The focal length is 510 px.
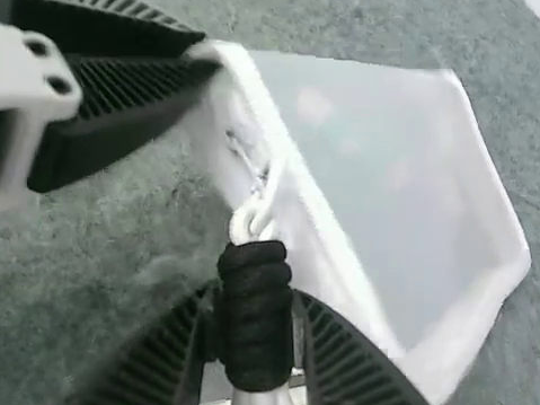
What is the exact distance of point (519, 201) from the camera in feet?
1.070

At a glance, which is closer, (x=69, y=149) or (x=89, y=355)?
(x=69, y=149)

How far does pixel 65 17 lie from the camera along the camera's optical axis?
0.145 meters

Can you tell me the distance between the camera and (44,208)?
0.845ft

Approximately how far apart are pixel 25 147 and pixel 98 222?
0.147m

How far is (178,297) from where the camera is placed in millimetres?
252

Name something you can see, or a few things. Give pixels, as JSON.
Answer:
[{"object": "zip-pull cord", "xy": [254, 282]}]

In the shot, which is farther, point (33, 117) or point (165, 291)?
point (165, 291)

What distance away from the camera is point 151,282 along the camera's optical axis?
25.2 cm

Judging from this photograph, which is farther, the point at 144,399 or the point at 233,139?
the point at 233,139

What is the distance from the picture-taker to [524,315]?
0.939ft

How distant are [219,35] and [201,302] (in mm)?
251

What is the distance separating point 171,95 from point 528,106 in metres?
0.313

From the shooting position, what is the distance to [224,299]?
0.128 meters

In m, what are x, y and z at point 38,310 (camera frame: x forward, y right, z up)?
(0.237, -0.106, -0.050)

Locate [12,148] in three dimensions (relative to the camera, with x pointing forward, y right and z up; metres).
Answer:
(0.116, -0.057, 0.012)

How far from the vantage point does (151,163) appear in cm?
28.0

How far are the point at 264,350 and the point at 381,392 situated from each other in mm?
38
